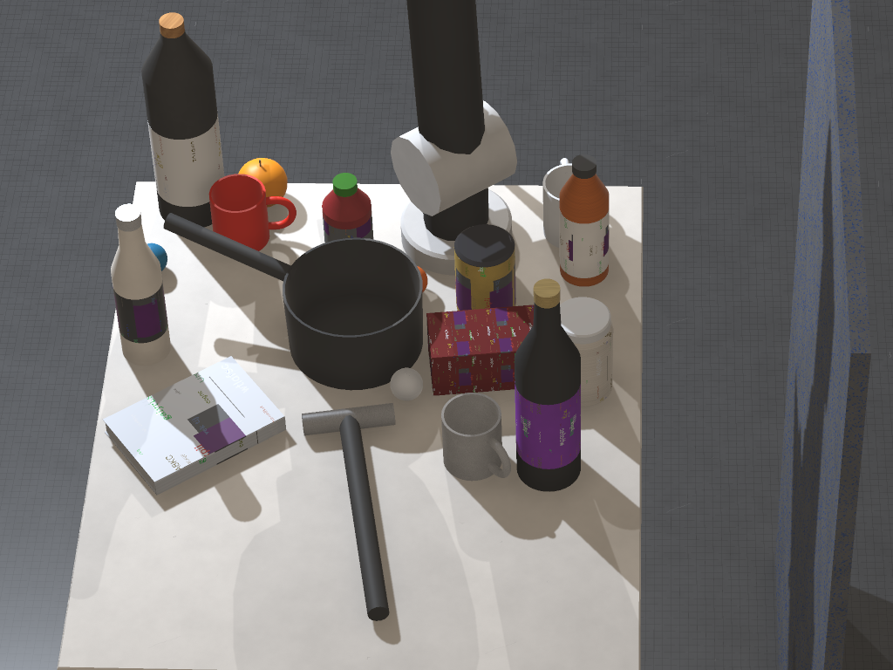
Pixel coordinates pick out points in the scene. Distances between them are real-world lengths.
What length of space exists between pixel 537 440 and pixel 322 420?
11.05 inches

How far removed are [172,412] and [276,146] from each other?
4.994 feet

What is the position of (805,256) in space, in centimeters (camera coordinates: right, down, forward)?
(44.6, -9.8, 405.2)

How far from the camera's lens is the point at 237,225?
4085 mm

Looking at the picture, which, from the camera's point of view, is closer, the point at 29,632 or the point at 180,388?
the point at 180,388

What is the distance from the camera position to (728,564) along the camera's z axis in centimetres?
472.7

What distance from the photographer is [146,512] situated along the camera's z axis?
12.565ft

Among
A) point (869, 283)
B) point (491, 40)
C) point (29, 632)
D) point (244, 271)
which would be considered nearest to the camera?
point (244, 271)

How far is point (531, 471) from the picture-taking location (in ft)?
12.523

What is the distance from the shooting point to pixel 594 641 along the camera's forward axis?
12.059 ft

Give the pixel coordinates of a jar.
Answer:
[591,345]

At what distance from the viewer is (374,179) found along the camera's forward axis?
531.5 centimetres

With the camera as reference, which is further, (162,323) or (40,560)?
(40,560)

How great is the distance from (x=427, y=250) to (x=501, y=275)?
0.469 ft

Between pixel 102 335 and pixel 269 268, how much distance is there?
116.2cm

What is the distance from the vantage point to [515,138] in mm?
5374

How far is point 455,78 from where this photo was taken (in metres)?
3.899

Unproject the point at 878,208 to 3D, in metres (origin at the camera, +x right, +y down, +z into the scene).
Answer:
(0.693, -0.202, 5.232)
